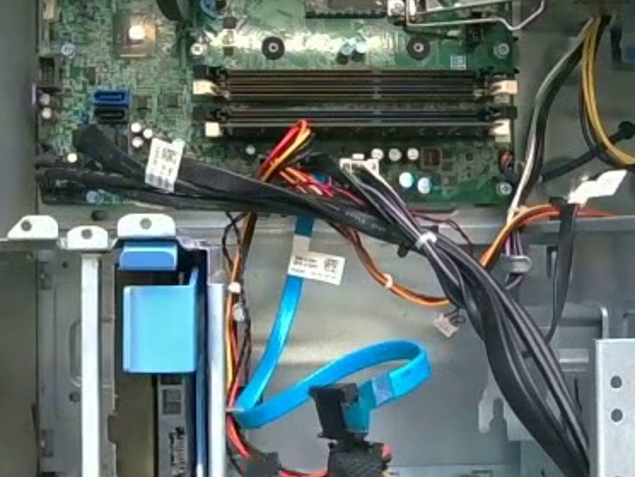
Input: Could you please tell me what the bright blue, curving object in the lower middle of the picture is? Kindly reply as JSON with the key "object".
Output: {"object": "flat cable"}
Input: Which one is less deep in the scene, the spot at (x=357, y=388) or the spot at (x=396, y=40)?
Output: spot at (x=357, y=388)
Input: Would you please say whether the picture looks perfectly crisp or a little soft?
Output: A little soft
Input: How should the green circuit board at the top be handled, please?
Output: Please touch it only by its edges and guard against static discharge.
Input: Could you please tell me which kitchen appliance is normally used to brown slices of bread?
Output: A toaster
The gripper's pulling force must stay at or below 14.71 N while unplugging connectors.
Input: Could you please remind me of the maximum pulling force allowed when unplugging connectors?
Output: The maximum pulling force allowed is 14.71 N.
